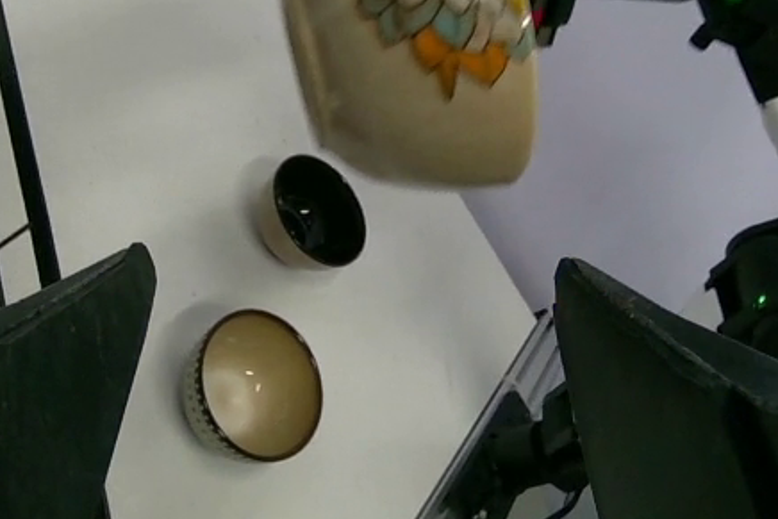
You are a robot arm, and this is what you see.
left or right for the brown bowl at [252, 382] left
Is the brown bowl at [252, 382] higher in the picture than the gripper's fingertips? no
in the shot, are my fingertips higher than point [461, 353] yes
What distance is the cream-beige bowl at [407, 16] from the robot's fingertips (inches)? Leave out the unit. 3.3
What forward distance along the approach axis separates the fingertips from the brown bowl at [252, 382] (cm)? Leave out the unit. 15.1
